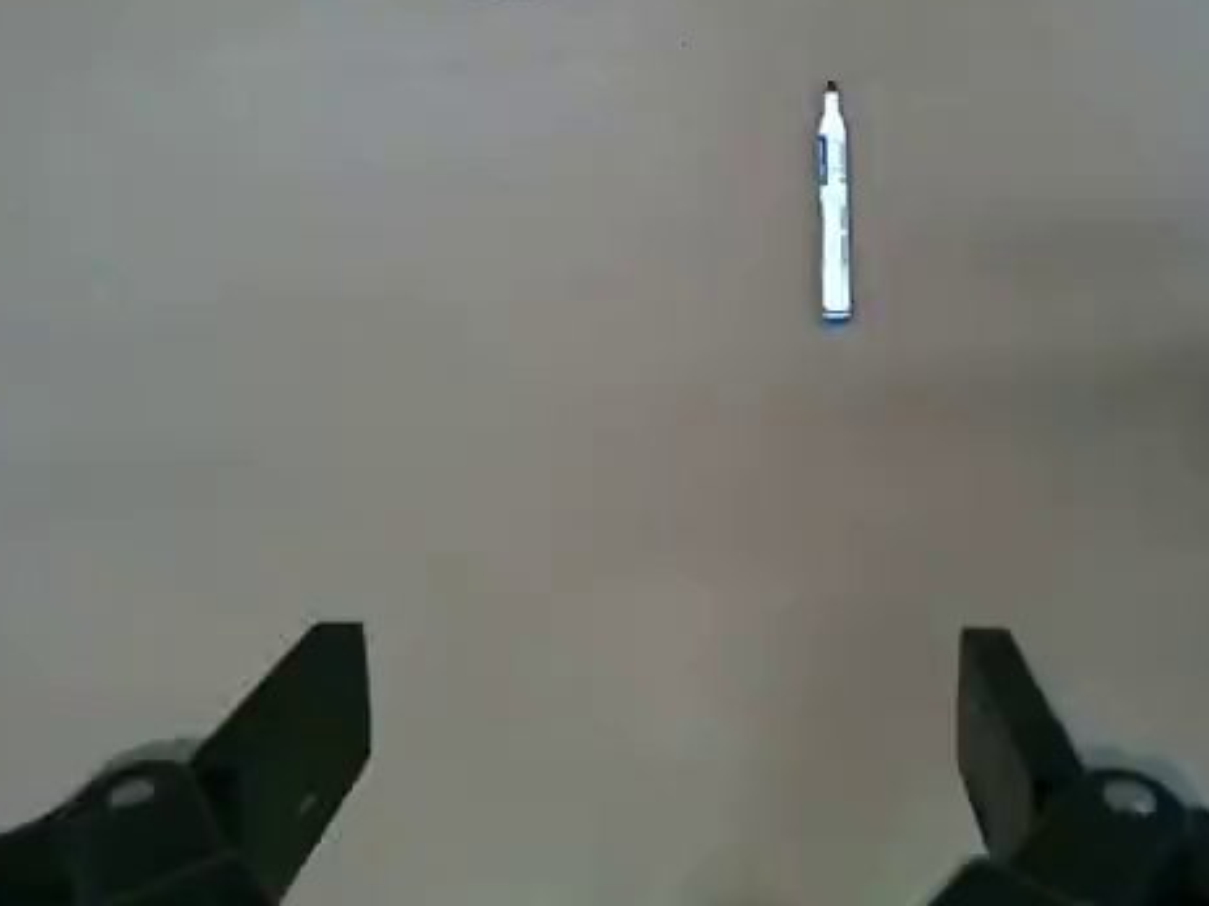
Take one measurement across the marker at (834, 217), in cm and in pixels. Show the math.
Actual size ≈ 13.5 cm
Endpoints: (831, 82), (837, 322)
Size in the image = sqrt((837 - 831)^2 + (322 - 82)^2) = 240 px
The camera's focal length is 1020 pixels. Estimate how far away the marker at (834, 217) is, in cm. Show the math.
Distance from the camera = focal length * actual size / size in the image = 1020 * 13.5 / 240 = 57.4 cm
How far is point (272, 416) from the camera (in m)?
0.62
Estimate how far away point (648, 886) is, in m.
0.65
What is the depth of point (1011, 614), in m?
0.61
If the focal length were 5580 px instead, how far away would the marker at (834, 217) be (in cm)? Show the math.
Distance from the camera = focal length * actual size / size in the image = 5580 * 13.5 / 240 = 313.9 cm
